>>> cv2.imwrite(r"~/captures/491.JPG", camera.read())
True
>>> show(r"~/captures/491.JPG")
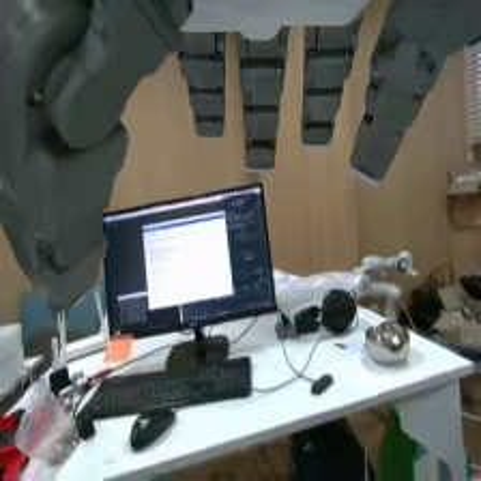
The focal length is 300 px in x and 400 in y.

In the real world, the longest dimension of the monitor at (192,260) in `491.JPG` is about 0.537 meters.
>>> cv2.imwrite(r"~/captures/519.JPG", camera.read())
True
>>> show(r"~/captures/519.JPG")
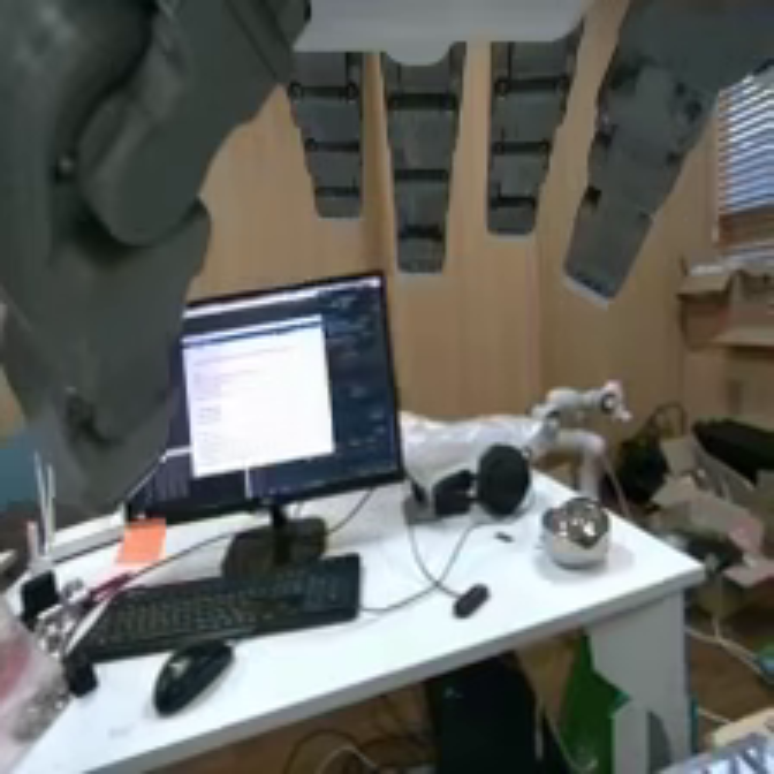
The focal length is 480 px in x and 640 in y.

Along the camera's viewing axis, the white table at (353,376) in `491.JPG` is 0.724 meters out.
